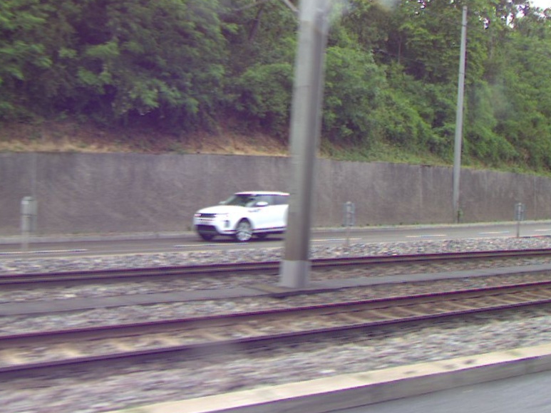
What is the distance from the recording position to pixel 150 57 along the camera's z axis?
27554 mm

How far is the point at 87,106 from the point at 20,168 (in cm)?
533

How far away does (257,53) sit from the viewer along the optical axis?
31.7 metres

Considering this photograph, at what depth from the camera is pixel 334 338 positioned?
8.00 meters

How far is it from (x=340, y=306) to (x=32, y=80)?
55.0 ft

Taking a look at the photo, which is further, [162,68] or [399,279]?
[162,68]

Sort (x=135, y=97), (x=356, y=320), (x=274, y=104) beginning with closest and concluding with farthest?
(x=356, y=320) → (x=135, y=97) → (x=274, y=104)

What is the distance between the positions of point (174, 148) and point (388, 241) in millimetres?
9162

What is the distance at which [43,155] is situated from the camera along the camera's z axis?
21.9m

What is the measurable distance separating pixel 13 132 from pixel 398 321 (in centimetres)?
1729

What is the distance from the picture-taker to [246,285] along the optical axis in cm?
1133

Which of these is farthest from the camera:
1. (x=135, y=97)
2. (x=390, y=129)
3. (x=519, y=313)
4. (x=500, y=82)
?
(x=500, y=82)

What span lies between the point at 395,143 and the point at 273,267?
27905 mm

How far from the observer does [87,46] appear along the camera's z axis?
2362 cm

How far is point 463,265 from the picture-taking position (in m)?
15.7

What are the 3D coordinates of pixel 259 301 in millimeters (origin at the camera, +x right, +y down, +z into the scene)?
(-271, 1370, 10664)

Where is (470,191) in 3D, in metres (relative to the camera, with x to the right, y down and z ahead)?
(10.84, -0.85, 42.45)

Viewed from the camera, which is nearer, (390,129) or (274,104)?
(274,104)

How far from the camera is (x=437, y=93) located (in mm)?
44206

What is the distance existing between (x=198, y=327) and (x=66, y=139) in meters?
16.7

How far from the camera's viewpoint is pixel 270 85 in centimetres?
3111

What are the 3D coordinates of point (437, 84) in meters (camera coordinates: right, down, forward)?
(9.62, -7.18, 44.95)

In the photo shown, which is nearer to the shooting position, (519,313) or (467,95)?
(519,313)
